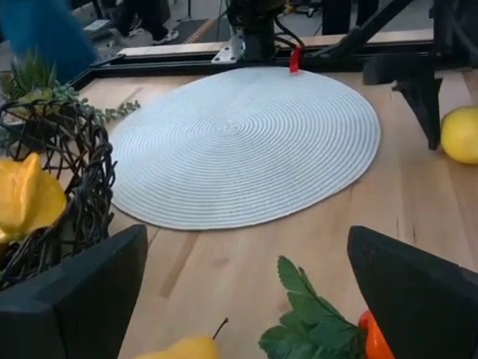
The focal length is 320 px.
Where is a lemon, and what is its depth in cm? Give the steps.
Position in the image: (475, 135)
Opposite edges: (475, 106), (475, 164)
Span in pixels = 164 - 106 = 58 px
True span ≈ 5.7 cm
Depth = focal length · true span / span in pixels = 320 · 5.7 / 58 = 31.4 cm
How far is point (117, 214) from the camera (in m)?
0.373
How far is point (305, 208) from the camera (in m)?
0.336
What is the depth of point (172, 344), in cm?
25.3
